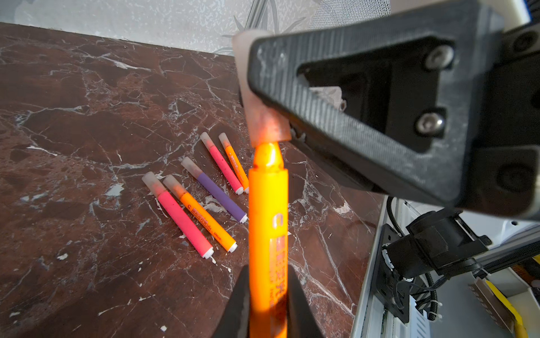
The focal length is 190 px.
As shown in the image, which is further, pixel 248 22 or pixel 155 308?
pixel 248 22

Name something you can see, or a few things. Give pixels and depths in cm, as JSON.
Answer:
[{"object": "translucent pen cap", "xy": [265, 117], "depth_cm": 6.3}, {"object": "orange pen", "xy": [267, 223], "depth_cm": 6.4}]

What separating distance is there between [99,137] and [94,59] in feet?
0.659

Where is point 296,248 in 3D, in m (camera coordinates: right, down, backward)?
(0.045, 0.122, -0.308)

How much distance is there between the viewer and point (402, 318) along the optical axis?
30.9 centimetres

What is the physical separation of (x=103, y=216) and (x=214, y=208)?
12.7 centimetres

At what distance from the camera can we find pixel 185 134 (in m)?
0.352

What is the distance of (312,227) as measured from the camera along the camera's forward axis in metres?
0.355

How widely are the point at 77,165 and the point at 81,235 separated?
0.294 feet

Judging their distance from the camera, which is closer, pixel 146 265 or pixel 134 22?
pixel 146 265

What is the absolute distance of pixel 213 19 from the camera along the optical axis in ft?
2.038

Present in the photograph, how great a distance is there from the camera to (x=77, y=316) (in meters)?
0.160

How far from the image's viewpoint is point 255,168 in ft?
0.212

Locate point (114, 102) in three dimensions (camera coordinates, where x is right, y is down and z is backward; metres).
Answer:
(-0.263, -0.104, -0.322)

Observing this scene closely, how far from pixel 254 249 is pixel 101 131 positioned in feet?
1.078

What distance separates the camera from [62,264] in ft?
0.574

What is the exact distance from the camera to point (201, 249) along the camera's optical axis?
0.229 m

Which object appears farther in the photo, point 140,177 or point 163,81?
point 163,81
